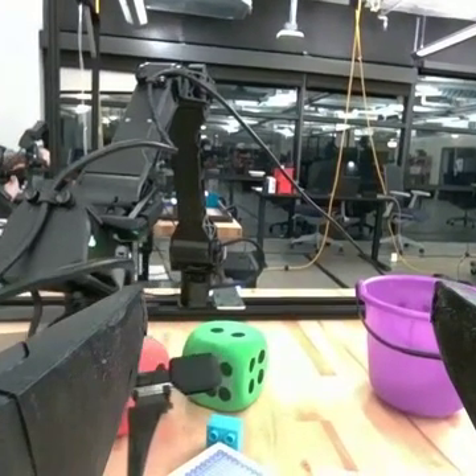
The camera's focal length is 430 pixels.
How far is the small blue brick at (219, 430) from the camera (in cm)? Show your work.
Physical size ≈ 3.4 cm
Opposite edges: (206, 429), (242, 434)
Size in pixels = sqrt((242 - 206)^2 + (434 - 429)^2) = 36 px
Depth = focal length * physical size / size in pixels = 430 * 3.4 / 36 = 40.6 cm
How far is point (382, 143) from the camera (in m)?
4.88
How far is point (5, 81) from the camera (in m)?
3.34
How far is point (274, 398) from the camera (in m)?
0.51
